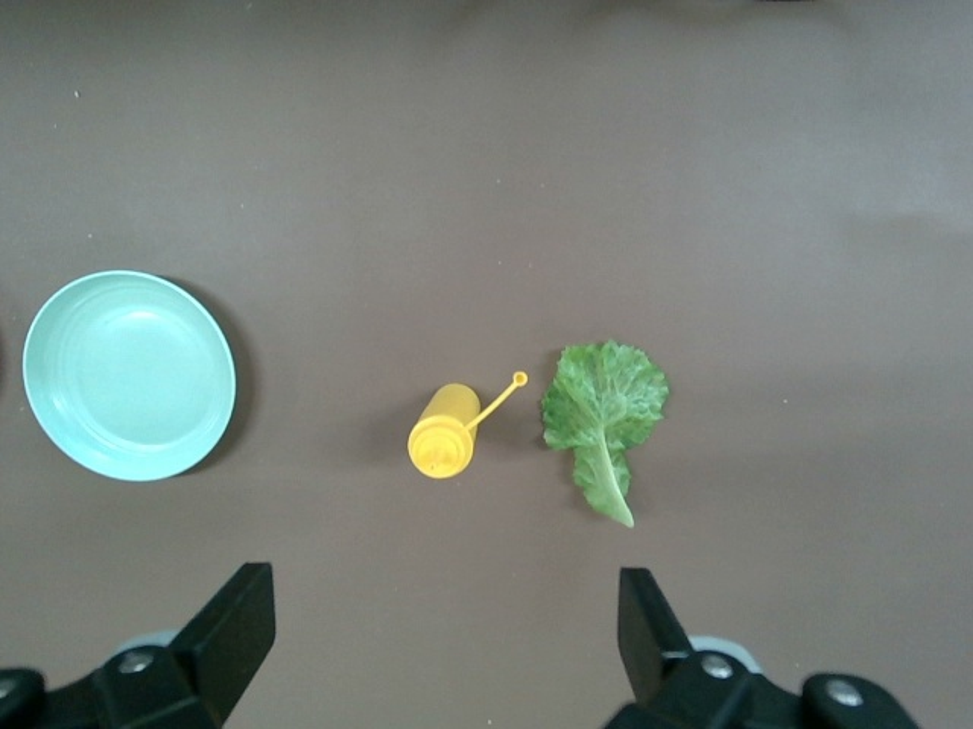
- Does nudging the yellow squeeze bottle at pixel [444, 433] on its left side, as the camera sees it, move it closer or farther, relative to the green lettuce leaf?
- Closer.
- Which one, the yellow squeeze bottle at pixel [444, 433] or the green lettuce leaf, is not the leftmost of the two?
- The green lettuce leaf.
